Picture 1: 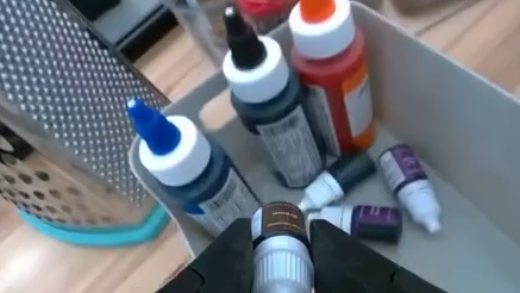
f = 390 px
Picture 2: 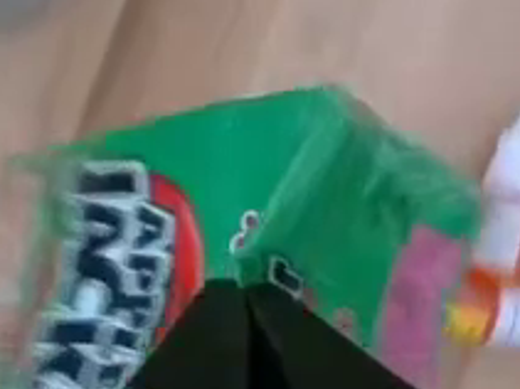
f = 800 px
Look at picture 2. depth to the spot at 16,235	248 millimeters
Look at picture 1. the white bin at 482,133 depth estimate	164 millimeters
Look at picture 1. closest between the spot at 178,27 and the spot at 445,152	the spot at 445,152
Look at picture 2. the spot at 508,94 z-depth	247 millimeters
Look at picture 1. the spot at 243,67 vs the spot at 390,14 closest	the spot at 243,67
